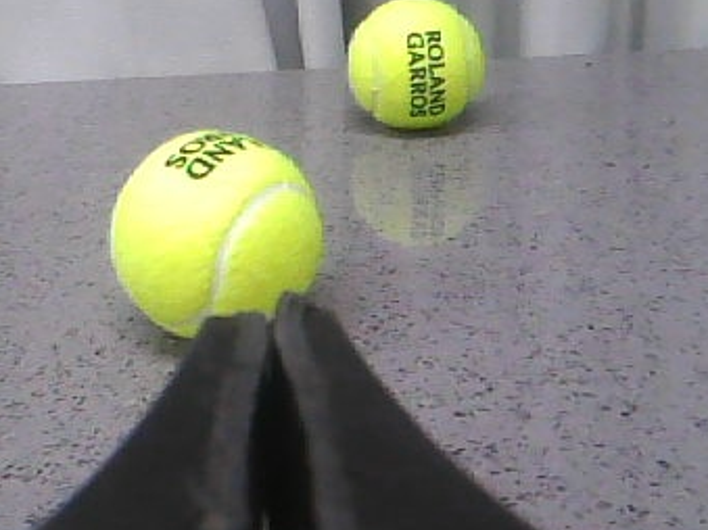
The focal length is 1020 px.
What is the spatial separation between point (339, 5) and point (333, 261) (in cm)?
30.3

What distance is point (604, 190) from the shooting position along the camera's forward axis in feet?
1.46

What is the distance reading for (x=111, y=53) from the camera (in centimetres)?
63.9

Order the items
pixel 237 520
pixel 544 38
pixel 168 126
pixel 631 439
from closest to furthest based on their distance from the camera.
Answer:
pixel 237 520 → pixel 631 439 → pixel 168 126 → pixel 544 38

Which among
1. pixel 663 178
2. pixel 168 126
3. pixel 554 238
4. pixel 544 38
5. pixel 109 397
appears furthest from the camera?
pixel 544 38

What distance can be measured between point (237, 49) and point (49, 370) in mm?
360

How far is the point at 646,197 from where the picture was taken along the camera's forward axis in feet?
1.43

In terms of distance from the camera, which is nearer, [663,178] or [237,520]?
[237,520]

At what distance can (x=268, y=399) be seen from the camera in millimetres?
110

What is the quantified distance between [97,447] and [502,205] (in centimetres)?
20.9

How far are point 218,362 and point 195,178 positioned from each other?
20.4 cm

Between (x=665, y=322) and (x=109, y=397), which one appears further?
(x=665, y=322)

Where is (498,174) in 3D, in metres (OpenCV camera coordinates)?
(0.065, -0.041, 0.466)

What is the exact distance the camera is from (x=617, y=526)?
255mm

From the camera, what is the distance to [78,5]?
24.58 inches

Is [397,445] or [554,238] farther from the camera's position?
[554,238]

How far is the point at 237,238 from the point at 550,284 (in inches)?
4.79

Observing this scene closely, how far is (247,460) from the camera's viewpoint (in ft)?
0.29

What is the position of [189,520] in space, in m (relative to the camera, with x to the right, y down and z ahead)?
(-0.012, 0.018, 0.075)

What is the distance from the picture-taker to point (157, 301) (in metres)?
0.31

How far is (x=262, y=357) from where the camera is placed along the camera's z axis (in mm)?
109

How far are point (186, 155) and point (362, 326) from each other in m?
0.08

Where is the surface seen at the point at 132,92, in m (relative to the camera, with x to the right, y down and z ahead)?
(-0.136, -0.105, 0.616)
